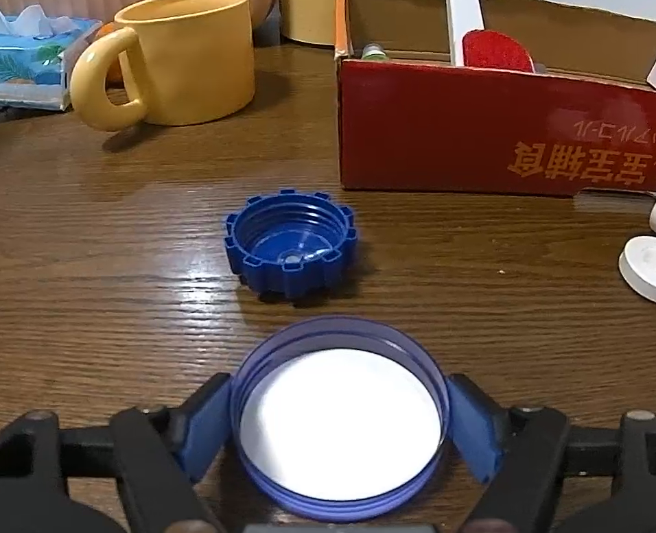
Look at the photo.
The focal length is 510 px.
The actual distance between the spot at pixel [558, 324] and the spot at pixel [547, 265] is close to 3.7 cm.
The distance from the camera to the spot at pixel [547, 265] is 21.8 cm.
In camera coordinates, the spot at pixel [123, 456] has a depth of 8.1 cm.
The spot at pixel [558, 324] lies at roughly 19.1 cm from the camera.
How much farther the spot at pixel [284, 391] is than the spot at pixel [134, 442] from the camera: 6.8 cm.
